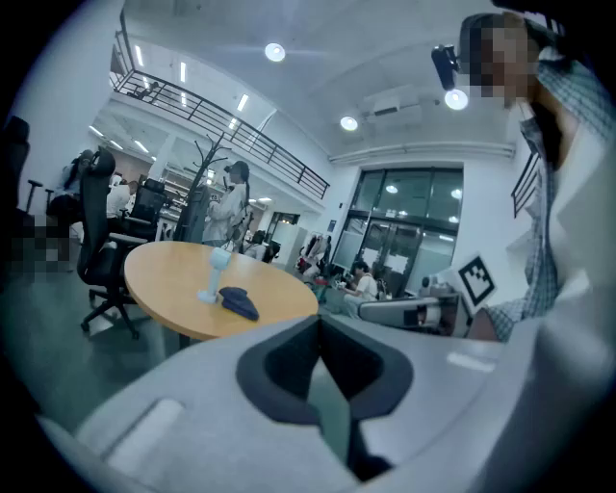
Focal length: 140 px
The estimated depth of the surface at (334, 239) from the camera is 182.6 in.
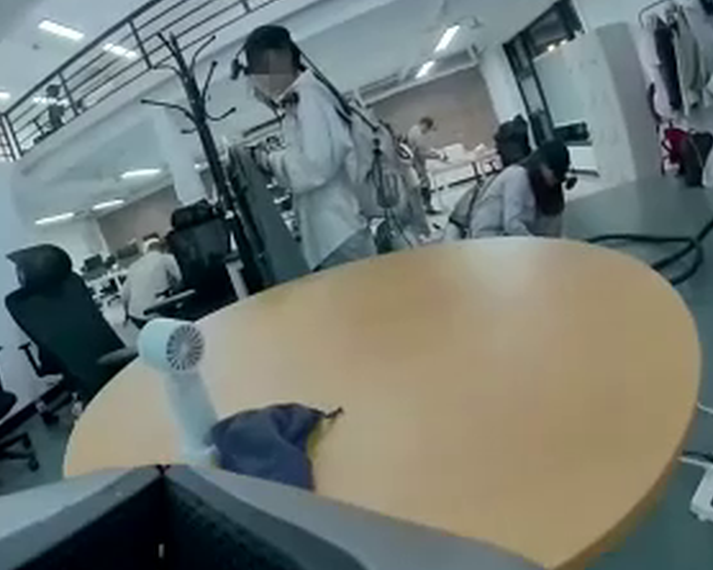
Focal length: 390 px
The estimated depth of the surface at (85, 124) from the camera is 131.0 in.
